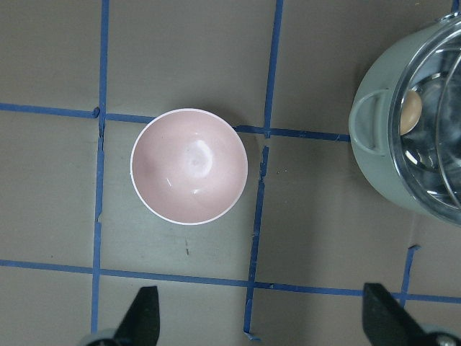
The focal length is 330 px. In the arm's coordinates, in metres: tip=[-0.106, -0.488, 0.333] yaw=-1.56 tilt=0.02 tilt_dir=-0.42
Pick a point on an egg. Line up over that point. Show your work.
Egg: at (412, 108)
Going straight down, the gripper lands at: (240, 191)
Error right in the picture ≈ 0.208 m
Error up in the picture ≈ 0.110 m
Picture right, in the arm's axes = (cos(yaw), sin(yaw)) = (cos(-1.56), sin(-1.56)) = (0.011, -1.000)
Picture up, in the arm's axes = (-sin(yaw), cos(yaw)) = (1.000, 0.011)
Move = error right × picture right + error up × picture up = 0.208 × (0.011, -1.000) + 0.110 × (1.000, 0.011) = (0.112, -0.207) m
Target = tip + move = (-0.106, -0.488) + (0.112, -0.207) = (0.006, -0.695) m
Length of the move = √(0.112² + (-0.207)²) = 0.235 m
Lined up before moving (within 0.02 m)? 0.235 ≥ 0.02, so no
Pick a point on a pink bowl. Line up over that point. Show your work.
Pink bowl: at (189, 163)
Going straight down, the gripper lands at: (240, 191)
Error right in the picture ≈ -0.073 m
Error up in the picture ≈ 0.043 m
Picture right, in the arm's axes = (cos(yaw), sin(yaw)) = (cos(-1.56), sin(-1.56)) = (0.011, -1.000)
Picture up, in the arm's axes = (-sin(yaw), cos(yaw)) = (1.000, 0.011)
Move = error right × picture right + error up × picture up = -0.073 × (0.011, -1.000) + 0.043 × (1.000, 0.011) = (0.042, 0.073) m
Target = tip + move = (-0.106, -0.488) + (0.042, 0.073) = (-0.064, -0.415) m
Length of the move = √(0.042² + 0.073²) = 0.084 m
Lined up before moving (within 0.02 m)? 0.084 ≥ 0.02, so no
